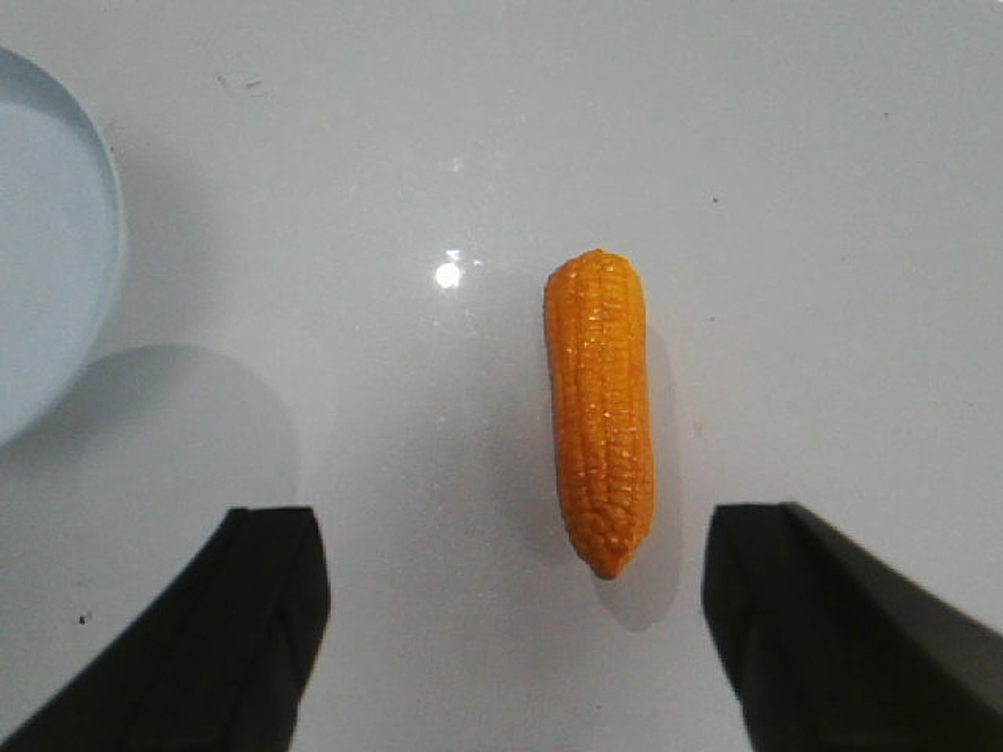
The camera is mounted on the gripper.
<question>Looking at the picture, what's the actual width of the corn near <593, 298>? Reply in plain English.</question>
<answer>The corn near <593, 298>: about 3.7 cm.</answer>
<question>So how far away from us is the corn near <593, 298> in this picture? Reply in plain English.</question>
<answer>Around 31.8 cm.</answer>
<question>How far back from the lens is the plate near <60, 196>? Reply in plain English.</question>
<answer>Looks like 32.6 cm.</answer>
